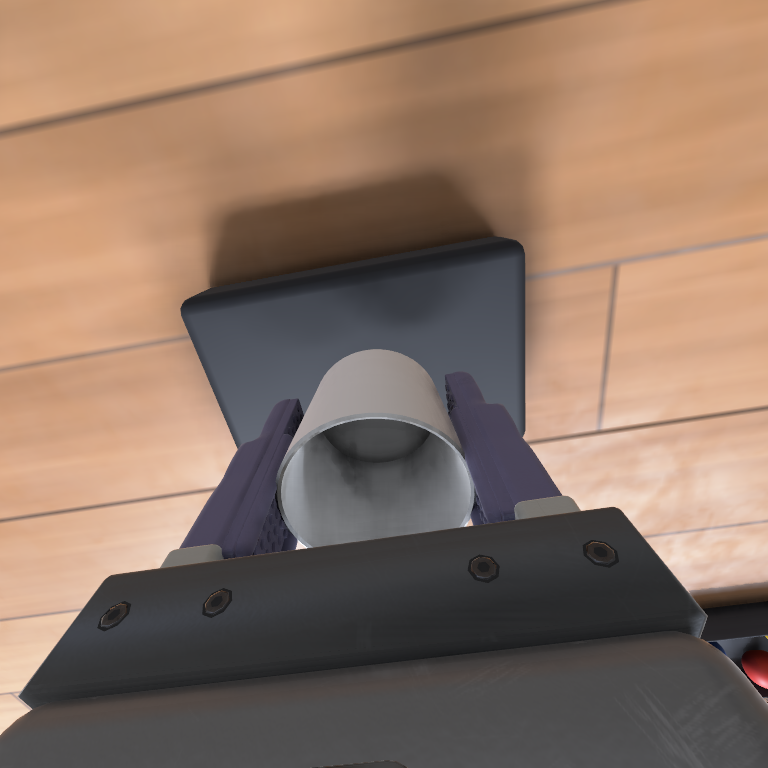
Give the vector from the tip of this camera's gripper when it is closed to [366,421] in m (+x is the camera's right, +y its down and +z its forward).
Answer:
(-0.004, 0.003, 0.002)

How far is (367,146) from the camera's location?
187 mm

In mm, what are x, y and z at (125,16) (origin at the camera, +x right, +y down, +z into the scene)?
(-118, -168, 164)

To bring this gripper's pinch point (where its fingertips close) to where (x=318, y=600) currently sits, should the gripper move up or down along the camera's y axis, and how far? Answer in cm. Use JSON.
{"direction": "down", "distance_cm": 2.1}

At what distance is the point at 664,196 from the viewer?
0.199 m

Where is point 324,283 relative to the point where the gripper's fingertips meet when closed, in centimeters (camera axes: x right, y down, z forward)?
(-2.6, -6.3, 2.6)

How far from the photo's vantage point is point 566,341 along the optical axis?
0.235 metres

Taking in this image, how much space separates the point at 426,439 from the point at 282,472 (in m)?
0.074

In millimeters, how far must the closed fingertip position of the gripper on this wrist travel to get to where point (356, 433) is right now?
13

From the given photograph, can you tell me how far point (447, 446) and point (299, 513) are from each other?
0.188 feet

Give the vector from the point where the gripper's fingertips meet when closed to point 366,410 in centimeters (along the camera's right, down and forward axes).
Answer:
(-0.2, -0.6, -5.7)

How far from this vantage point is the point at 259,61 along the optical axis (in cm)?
17.2

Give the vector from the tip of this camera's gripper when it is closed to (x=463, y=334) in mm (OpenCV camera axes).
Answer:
(45, -39, 37)

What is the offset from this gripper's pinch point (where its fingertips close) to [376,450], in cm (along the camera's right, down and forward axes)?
(0.0, 1.7, 0.9)

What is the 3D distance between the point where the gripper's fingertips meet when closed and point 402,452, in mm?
23

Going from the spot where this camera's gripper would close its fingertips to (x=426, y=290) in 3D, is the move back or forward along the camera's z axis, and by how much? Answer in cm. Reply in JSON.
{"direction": "forward", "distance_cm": 2.7}

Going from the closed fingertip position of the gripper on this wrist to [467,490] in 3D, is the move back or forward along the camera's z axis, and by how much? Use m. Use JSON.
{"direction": "back", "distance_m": 0.042}

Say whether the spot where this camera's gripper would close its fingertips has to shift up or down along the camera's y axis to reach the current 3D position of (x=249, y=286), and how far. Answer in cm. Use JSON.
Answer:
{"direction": "up", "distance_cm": 6.3}

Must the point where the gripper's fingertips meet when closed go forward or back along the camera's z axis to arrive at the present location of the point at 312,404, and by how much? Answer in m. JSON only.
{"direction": "back", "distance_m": 0.031}

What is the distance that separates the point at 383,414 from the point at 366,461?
0.075 m
